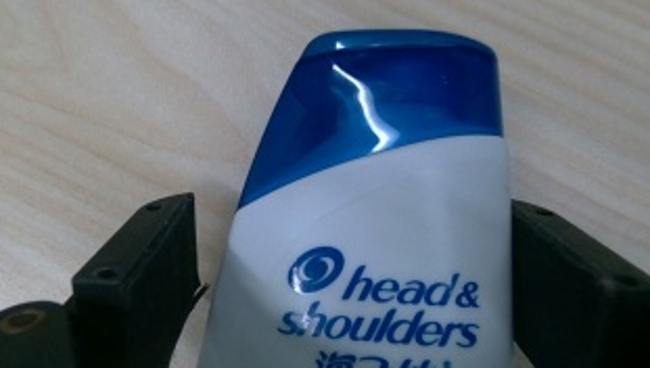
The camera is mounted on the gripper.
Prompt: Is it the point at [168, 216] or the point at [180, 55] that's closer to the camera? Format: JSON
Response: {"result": "point at [168, 216]"}

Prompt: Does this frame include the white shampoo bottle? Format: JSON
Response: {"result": true}

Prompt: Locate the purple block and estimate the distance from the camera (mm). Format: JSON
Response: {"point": null, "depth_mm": null}

